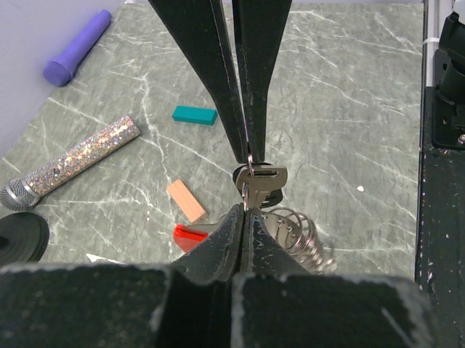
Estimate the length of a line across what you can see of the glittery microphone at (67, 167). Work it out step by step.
True span ≈ 22.9 cm
Edges: (3, 204), (137, 128)
Span in the image = √((137 − 3)² + (204 − 128)²) = 154 px
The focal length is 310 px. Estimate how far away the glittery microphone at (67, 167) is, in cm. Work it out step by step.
Depth = focal length × true span / span in the image = 310 × 22.9 / 154 = 46.1 cm
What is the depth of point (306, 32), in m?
0.614
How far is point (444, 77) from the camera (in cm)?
45.0
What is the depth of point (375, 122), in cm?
48.0
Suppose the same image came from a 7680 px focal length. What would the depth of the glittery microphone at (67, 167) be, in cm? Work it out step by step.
Depth = focal length × true span / span in the image = 7680 × 22.9 / 154 = 1142.0 cm
